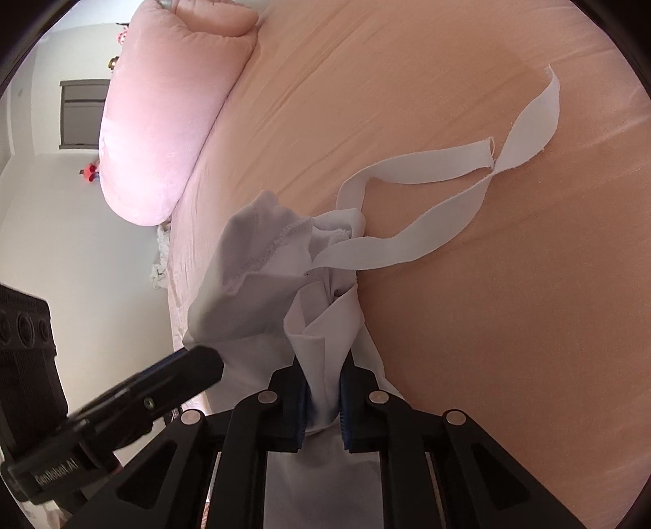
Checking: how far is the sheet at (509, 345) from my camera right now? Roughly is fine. 8 centimetres
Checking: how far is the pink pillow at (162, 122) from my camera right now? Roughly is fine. 45 centimetres
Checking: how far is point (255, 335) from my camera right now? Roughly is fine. 12 centimetres
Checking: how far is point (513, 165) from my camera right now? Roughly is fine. 7 centimetres
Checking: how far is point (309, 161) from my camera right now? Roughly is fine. 19 centimetres
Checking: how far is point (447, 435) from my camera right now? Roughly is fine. 6 centimetres
